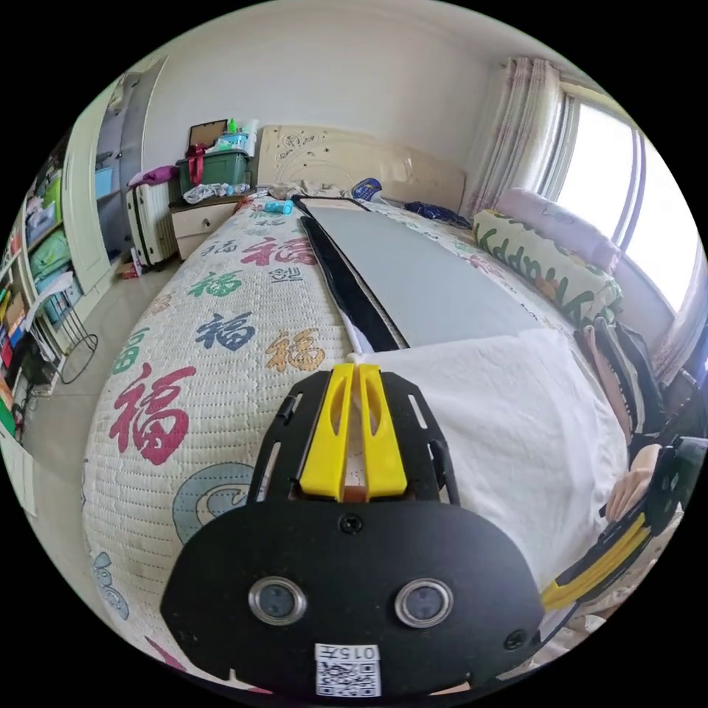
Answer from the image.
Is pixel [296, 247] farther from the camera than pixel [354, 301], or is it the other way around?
pixel [296, 247]
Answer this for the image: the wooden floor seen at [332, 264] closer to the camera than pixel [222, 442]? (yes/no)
not in frame
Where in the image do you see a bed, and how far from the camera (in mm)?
[206, 346], 252 mm
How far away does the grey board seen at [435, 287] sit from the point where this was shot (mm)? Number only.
460
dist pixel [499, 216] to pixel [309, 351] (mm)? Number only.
1691
